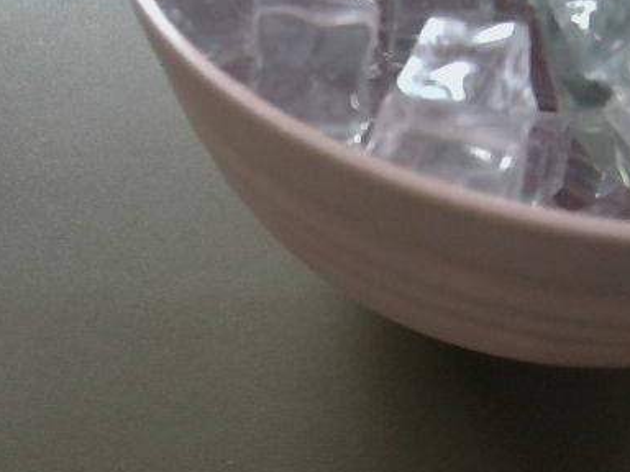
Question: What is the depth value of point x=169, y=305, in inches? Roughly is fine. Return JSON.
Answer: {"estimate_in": 9}

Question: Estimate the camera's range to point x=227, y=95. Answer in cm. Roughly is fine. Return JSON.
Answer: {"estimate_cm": 11}

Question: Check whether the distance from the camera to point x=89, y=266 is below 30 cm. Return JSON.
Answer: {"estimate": true}

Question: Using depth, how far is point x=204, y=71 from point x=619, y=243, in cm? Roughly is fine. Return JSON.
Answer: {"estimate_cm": 6}

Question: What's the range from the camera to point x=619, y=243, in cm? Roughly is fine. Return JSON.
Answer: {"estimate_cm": 10}

